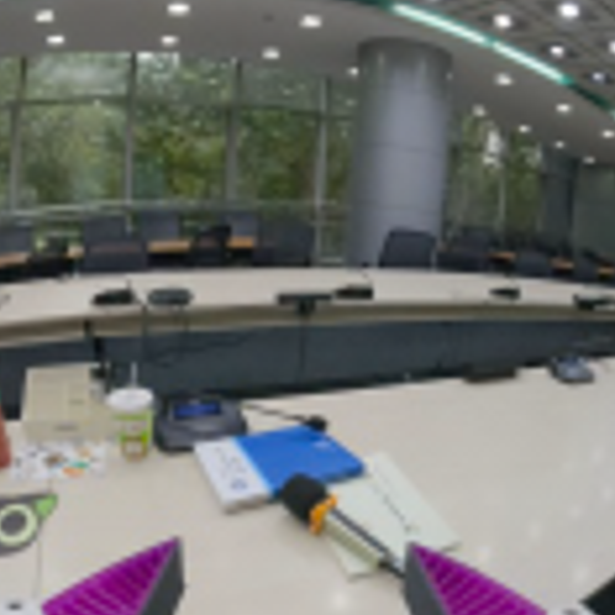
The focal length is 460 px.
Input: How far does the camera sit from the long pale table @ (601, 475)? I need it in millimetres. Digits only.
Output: 891
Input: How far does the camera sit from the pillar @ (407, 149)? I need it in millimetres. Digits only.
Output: 4275
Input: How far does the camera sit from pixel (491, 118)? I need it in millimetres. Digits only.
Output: 6777
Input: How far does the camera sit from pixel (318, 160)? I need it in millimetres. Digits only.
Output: 6184
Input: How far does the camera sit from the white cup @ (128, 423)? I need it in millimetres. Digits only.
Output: 816
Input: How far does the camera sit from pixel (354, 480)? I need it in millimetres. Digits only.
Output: 833
